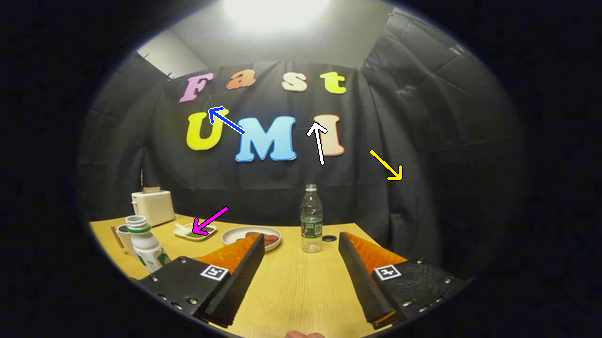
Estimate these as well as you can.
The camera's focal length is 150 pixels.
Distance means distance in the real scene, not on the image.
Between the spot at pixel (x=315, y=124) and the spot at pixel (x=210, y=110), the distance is 701 mm.
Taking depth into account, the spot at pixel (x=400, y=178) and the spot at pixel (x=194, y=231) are 993 mm apart.
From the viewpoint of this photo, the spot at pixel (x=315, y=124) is 861 mm away.
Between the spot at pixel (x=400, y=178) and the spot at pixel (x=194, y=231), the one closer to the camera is the spot at pixel (x=194, y=231).
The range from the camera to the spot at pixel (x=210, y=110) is 797 mm.
